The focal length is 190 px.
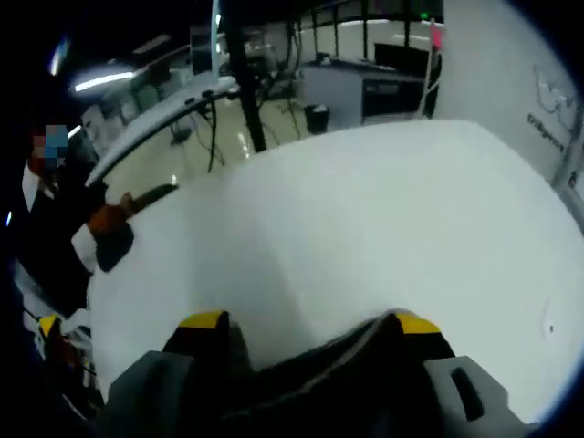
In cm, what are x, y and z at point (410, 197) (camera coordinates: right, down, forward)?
(12.7, -3.7, 20.8)

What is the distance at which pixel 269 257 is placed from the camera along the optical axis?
0.577 ft

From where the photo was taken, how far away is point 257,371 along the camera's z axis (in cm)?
10.4

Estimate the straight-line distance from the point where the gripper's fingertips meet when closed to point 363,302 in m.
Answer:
0.038

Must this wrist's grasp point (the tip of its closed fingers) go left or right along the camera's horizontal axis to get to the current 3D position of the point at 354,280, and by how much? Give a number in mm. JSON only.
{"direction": "right", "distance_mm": 30}

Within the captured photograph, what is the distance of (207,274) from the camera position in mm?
170

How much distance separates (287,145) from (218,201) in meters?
0.153

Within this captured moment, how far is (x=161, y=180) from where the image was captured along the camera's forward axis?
1.692m

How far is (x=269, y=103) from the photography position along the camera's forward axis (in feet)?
9.244

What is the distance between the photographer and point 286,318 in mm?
140

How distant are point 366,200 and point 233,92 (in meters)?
0.237

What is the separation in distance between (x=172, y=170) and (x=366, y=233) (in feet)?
7.625

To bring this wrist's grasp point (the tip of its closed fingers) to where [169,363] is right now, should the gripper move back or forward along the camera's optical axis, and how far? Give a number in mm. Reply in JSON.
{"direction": "back", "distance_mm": 80}

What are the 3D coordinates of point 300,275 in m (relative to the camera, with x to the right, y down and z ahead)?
(-0.004, 0.041, 0.163)

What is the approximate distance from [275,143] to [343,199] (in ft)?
5.980

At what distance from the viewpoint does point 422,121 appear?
0.375m

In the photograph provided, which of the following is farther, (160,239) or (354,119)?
(354,119)

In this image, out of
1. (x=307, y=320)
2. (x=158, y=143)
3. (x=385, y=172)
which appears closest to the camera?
(x=307, y=320)

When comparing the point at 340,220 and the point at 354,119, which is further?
the point at 354,119

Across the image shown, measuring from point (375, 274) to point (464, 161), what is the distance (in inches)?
12.35

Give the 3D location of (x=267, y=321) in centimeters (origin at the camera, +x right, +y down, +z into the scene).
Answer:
(-3.0, 7.5, 13.9)

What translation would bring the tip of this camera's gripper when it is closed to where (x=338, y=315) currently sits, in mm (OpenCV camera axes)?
(15, 13, 10)

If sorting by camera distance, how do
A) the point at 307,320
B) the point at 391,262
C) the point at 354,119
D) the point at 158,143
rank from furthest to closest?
the point at 158,143
the point at 354,119
the point at 391,262
the point at 307,320

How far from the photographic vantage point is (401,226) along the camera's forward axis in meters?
0.183

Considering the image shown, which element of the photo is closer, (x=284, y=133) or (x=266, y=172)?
(x=266, y=172)

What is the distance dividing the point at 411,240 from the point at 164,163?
105.26 inches

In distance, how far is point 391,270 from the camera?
0.155 metres
